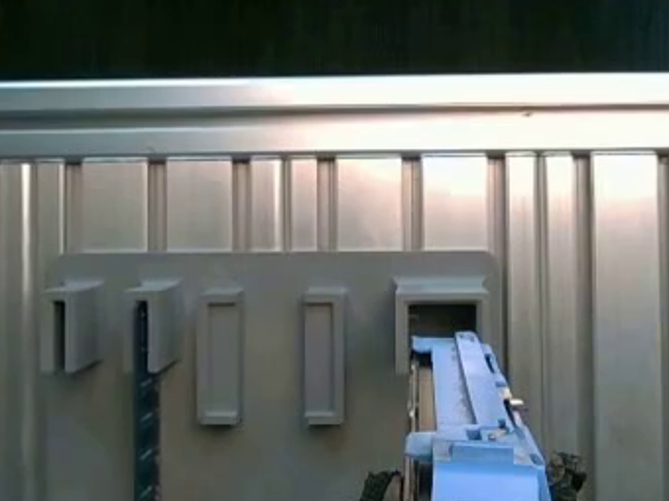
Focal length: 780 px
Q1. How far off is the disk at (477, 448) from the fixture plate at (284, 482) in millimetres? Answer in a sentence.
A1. They're about 233 mm apart.

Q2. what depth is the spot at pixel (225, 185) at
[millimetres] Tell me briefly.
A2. 367 mm from the camera.

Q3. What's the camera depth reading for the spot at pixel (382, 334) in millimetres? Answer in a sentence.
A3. That's 355 mm.

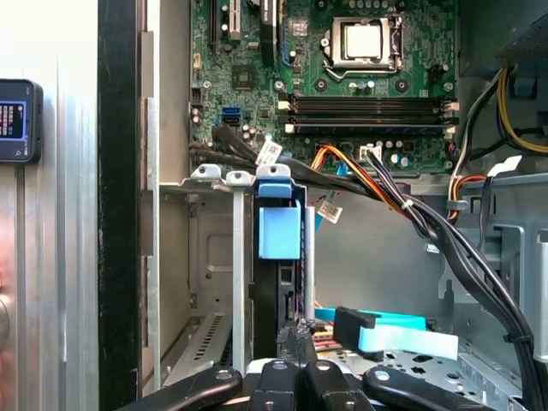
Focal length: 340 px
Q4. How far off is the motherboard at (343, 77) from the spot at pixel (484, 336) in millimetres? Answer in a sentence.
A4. They're about 253 mm apart.

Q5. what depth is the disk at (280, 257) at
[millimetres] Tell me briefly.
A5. 173 mm from the camera.

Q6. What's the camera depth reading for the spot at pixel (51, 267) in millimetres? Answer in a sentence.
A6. That's 331 mm.

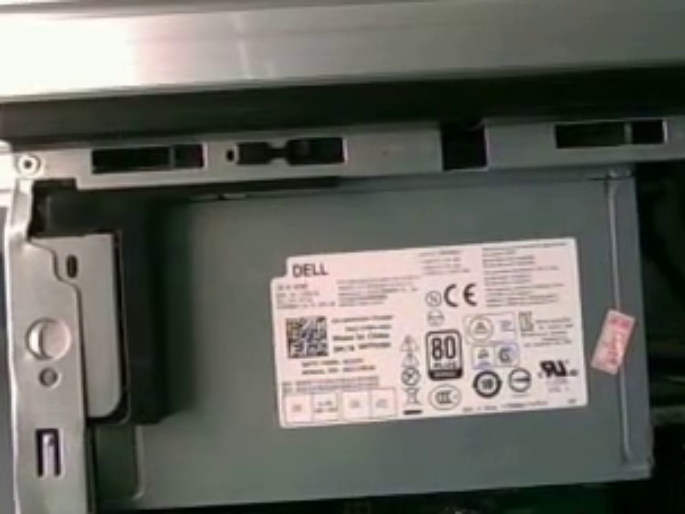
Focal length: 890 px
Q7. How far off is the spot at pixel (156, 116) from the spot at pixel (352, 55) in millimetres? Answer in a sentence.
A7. They're about 182 mm apart.

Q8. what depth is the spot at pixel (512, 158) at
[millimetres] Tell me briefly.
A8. 213 mm from the camera.

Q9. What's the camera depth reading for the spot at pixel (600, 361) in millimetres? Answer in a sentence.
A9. That's 223 mm.

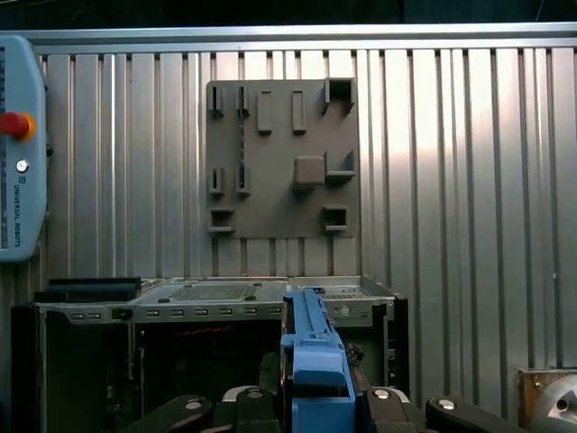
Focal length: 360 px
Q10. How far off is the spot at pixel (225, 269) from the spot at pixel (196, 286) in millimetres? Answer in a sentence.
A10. They're about 82 mm apart.

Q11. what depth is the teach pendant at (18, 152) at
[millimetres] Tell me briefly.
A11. 451 mm from the camera.

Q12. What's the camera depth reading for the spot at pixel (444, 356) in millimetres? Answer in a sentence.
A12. That's 488 mm.

